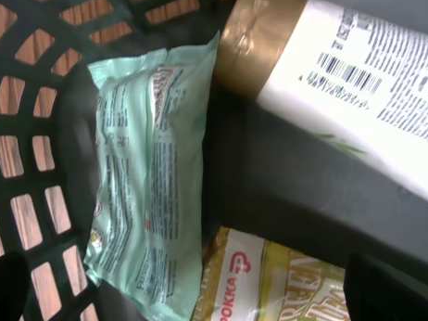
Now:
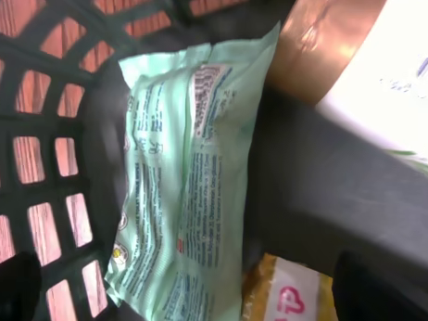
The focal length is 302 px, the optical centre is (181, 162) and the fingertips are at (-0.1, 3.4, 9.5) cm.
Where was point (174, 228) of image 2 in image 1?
[142, 210]
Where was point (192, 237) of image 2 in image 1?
[156, 216]
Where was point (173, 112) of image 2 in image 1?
[136, 109]
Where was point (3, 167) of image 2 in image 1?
out of view
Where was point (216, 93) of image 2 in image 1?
[169, 91]
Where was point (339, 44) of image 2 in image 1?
[267, 50]
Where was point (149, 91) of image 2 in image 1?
[115, 91]
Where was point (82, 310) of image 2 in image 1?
[65, 291]
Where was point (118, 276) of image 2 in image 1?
[95, 257]
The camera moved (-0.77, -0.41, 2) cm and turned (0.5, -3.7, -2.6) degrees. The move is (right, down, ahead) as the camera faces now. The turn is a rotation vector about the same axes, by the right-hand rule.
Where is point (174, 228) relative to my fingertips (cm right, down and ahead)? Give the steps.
Match in image 1: (142, 210)
Lens distortion: small
Corrected for the turn = (142, 210) rotated by (-0.5, 3.7, 2.6) degrees = (159, 211)
Disparity in y = 211 − 228 = -17 px
Pixels from centre = 211 − 162 = 49 px
Depth = (focal length × move down − pixels from centre × move ahead) ÷ disparity = (302 × (-0.41) − 49 × 2) ÷ (-17) = (-123.82 − 98) ÷ (-17) = -221.82 ÷ (-17) = 13.0 cm
Right of the camera = (x − centre x) × depth ÷ focal length = (174 − 181) × 13.0 ÷ 302 = -0.3 cm
Down from the camera = (y − centre y) × depth ÷ focal length = (228 − 162) × 13.0 ÷ 302 = 2.8 cm
From the fingertips = (right, down, depth) − fingertips = (-0.3, 2.8, 13.0) − (-0.1, 3.4, 9.5) = (-0.2, -0.6, 3.5) cm
Would closing now pinch that exact spot? no
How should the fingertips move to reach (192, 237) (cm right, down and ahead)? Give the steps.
Match in image 1: (156, 216)
Lens distortion: small
Corrected for the turn = (156, 216) rotated by (-0.5, 3.7, 2.6) degrees = (173, 218)
Disparity in x = 173 − 192 = -19 px
Pixels from centre = 173 − 181 = -8 px
Depth = (focal length × move right − pixels from centre × move ahead) ÷ disparity = (302 × (-0.77) − (-8) × 2) ÷ (-19) = (-232.54 − (-16)) ÷ (-19) = -216.54 ÷ (-19) = 11.4 cm
Right of the camera = (x − centre x) × depth ÷ focal length = (192 − 181) × 11.4 ÷ 302 = 0.4 cm
Down from the camera = (y − centre y) × depth ÷ focal length = (237 − 162) × 11.4 ÷ 302 = 2.8 cm
From the fingertips = (right, down, depth) − fingertips = (0.4, 2.8, 11.4) − (-0.1, 3.4, 9.5) = (0.5, -0.6, 1.9) cm
Would closing now pinch that exact spot? no
